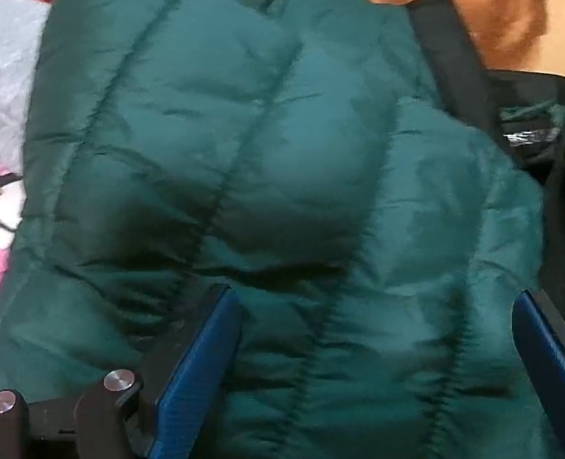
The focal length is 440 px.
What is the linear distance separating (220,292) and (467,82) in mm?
180

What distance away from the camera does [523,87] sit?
246 millimetres

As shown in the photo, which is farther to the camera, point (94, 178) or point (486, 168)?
point (486, 168)

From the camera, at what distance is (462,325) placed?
14.4cm

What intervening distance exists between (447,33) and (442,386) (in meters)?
0.185

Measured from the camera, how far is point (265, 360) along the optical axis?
0.136 m

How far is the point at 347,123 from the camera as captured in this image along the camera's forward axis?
0.157m

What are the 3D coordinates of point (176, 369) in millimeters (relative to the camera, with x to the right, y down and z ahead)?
(-22, 28, 86)

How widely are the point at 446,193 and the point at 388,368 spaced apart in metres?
0.069

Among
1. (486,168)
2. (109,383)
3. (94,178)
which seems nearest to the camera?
(109,383)

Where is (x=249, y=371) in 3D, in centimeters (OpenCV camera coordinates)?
(-1.1, 4.4, 13.4)

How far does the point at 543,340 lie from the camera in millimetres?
85

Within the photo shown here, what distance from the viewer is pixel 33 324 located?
0.423 feet

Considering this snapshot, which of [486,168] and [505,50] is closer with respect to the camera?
[486,168]

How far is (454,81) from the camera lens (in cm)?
21.7

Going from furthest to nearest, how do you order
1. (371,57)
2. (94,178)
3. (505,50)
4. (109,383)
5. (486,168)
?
(505,50) → (371,57) → (486,168) → (94,178) → (109,383)

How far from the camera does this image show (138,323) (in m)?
0.136

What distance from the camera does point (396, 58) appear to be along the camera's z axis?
0.213 meters

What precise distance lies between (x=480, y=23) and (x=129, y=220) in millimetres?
239

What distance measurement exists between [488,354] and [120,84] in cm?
15.9

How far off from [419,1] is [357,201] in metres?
0.154

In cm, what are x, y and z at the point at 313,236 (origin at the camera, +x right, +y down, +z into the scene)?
(1.0, 0.2, 14.5)
